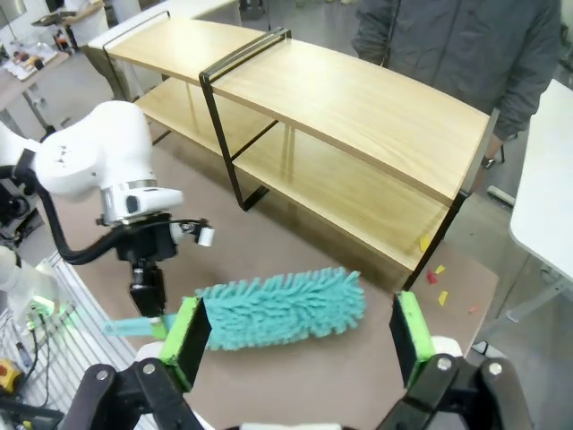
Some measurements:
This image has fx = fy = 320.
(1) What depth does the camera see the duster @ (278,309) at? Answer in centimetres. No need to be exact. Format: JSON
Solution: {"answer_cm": 47}
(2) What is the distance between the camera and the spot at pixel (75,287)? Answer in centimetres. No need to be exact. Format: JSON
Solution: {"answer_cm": 82}
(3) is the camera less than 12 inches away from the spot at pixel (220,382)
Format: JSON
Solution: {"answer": false}
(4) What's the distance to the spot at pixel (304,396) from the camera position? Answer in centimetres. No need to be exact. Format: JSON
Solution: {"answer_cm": 52}
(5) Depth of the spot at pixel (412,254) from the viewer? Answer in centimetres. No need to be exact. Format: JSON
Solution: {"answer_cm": 49}
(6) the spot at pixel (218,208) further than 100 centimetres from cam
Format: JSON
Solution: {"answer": false}
